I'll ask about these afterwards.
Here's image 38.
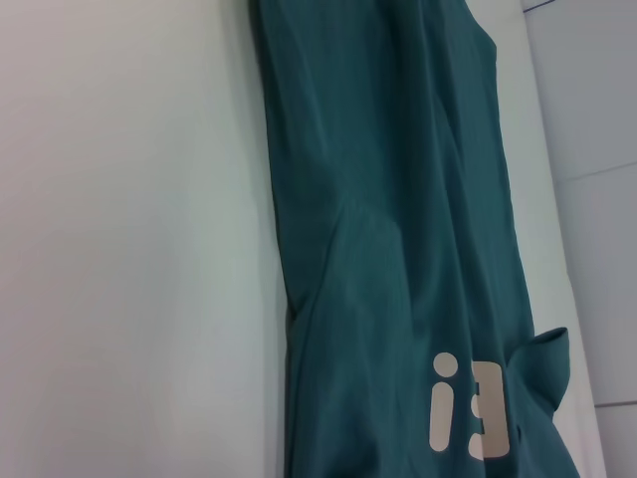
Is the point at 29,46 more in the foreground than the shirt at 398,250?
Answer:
Yes
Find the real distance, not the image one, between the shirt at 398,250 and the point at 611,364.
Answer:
Just about 779 mm.
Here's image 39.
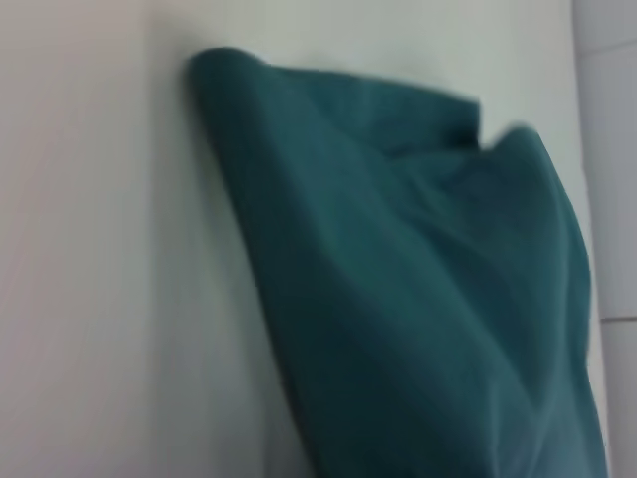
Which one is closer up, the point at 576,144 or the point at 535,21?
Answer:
Closer: the point at 535,21
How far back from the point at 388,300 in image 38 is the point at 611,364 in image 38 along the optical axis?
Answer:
It's 660 mm farther away.
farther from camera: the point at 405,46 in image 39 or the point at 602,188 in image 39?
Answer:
The point at 602,188 in image 39 sits farther back.
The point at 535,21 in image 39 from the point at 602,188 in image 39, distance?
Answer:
Estimated: 298 mm.
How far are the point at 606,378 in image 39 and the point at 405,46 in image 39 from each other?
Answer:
Somewhere around 648 mm.
